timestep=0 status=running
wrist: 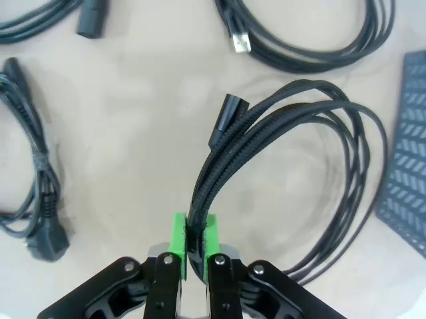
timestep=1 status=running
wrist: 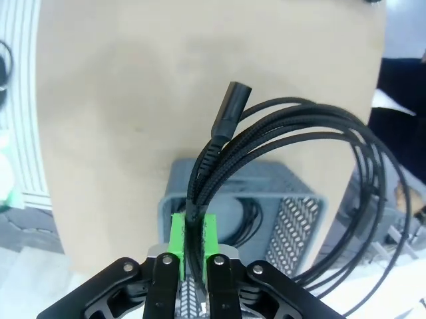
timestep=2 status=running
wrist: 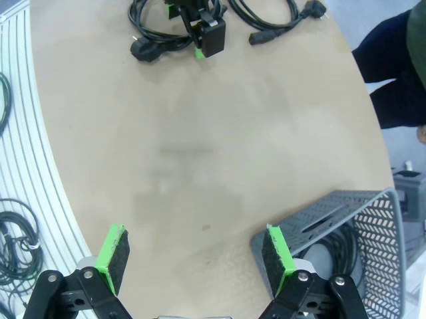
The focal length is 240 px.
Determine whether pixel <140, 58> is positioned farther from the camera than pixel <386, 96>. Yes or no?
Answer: no
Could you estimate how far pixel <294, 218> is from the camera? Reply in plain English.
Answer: I'd say 366 mm.
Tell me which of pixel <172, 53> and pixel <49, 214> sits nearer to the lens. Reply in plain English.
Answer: The nearer one is pixel <172, 53>.
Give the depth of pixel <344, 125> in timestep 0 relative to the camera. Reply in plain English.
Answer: Estimated at 194 mm.
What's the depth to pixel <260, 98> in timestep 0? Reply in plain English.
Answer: The depth is 182 mm.
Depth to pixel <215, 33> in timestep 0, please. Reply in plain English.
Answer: It's 164 mm away.
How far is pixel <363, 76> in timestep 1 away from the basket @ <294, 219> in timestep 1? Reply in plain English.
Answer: Roughly 283 mm in a straight line.
